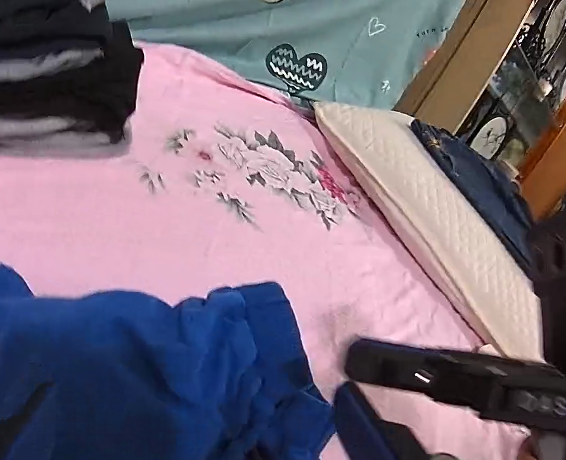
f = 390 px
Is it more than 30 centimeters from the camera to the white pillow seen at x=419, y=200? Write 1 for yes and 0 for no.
1
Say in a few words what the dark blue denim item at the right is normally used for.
Wearing as clothing
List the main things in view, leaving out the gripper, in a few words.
Folded dark clothes, blue fabric, cream quilted cushion or pillow, dark blue denim, patterned teal fabric
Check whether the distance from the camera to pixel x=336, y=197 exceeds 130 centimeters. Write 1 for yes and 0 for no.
0
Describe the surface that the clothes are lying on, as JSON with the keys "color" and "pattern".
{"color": "pink", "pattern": "floral"}
